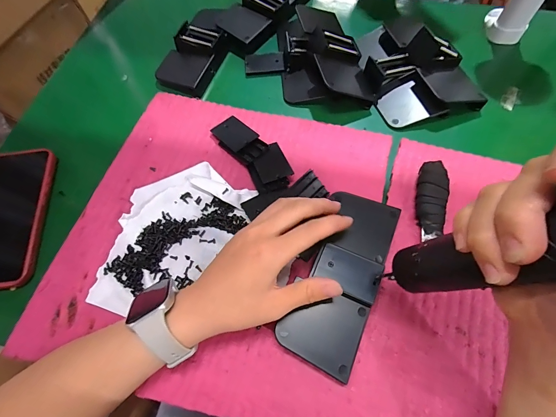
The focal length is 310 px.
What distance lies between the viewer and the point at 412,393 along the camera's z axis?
26.1 cm

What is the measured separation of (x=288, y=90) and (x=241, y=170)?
0.14m

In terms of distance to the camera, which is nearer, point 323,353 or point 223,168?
point 323,353

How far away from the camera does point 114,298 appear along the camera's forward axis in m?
0.30

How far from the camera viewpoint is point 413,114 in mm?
383

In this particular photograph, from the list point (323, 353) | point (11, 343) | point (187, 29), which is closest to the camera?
point (323, 353)

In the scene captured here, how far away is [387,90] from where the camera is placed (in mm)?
400

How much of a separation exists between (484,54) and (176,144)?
439 millimetres

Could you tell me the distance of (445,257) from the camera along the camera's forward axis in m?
0.20

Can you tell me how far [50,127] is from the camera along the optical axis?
0.46 meters

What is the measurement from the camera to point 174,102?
1.346 feet

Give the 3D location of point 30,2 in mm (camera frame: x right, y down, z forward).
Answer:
(-825, -688, 1041)

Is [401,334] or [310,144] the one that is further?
[310,144]

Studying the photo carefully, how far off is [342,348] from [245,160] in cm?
21.5

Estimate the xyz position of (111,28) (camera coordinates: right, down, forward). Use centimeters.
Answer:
(-26.7, -28.9, 50.1)

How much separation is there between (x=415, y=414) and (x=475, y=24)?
1.705 feet

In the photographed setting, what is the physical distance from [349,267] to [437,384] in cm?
11.9

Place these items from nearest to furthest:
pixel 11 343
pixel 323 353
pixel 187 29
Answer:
pixel 323 353
pixel 11 343
pixel 187 29

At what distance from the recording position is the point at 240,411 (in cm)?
26.1

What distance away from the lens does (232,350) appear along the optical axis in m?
0.28

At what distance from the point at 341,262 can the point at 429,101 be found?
24.2cm

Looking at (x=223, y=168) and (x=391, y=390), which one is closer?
(x=391, y=390)

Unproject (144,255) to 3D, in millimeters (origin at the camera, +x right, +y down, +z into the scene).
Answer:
(-135, 47, 315)
